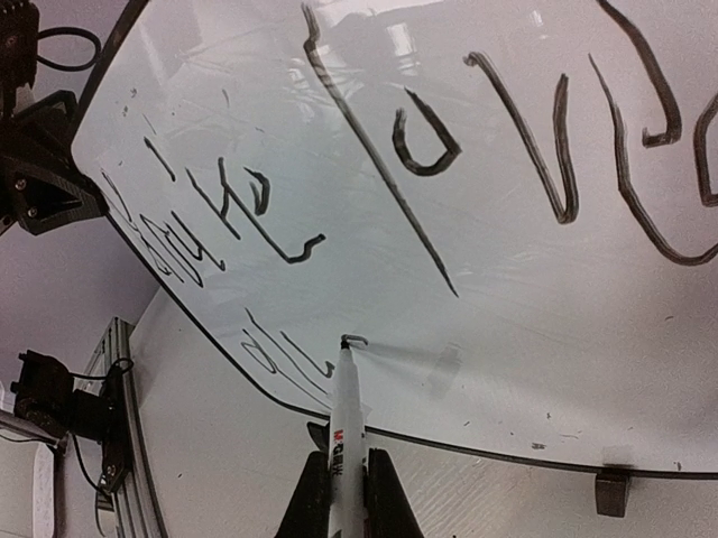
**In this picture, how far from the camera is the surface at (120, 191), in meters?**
I'd estimate 0.152 m.

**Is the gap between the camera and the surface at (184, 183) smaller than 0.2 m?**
yes

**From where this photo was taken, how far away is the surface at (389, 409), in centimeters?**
About 16.7 cm.

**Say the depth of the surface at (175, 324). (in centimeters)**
It's roughly 46.4 cm from the lens.

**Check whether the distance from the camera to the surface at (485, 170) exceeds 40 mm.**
yes

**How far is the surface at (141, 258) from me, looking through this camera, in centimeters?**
19.5 cm.

